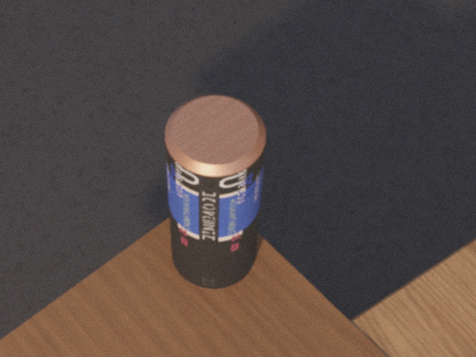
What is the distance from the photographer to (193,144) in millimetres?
485

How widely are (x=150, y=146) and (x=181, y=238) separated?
1000 millimetres

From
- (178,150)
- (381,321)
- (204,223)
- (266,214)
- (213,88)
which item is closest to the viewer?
(178,150)

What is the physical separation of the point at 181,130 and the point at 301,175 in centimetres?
103.4

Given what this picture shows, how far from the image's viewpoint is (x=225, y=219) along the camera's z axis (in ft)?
1.693

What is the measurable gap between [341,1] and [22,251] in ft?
2.433

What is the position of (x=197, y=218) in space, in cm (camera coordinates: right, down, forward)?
(-2.2, 2.2, 51.6)

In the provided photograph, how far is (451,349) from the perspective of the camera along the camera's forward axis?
57.3 centimetres

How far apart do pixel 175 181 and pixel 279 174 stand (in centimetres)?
101.8

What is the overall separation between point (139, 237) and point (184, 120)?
964 millimetres

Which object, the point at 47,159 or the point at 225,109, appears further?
the point at 47,159

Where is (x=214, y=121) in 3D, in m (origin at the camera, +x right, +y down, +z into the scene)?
(-0.012, -0.030, 0.493)

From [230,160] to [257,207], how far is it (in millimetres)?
63

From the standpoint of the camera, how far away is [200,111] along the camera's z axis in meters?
0.497

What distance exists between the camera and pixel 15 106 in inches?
62.02

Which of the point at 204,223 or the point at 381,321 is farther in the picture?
the point at 381,321

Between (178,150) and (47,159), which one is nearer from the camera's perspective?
(178,150)

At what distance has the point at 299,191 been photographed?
1.498 m

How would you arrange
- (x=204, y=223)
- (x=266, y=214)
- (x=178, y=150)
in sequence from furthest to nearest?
1. (x=266, y=214)
2. (x=204, y=223)
3. (x=178, y=150)

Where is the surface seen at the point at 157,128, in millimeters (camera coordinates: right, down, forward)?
(-133, -83, 1559)

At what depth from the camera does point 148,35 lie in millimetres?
1673

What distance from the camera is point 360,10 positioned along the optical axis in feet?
5.647

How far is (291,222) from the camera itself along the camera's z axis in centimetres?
146.6
